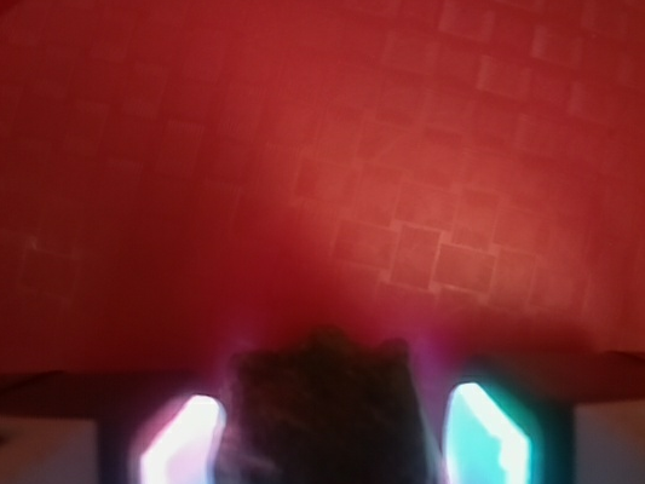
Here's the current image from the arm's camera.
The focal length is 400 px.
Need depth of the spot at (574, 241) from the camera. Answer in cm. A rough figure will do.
8
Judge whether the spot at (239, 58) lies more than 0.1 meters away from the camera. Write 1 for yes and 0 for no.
0
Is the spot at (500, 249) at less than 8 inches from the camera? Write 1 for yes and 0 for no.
1
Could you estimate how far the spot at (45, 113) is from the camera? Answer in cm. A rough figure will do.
7
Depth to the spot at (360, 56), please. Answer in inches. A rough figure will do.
3
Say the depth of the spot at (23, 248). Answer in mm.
73
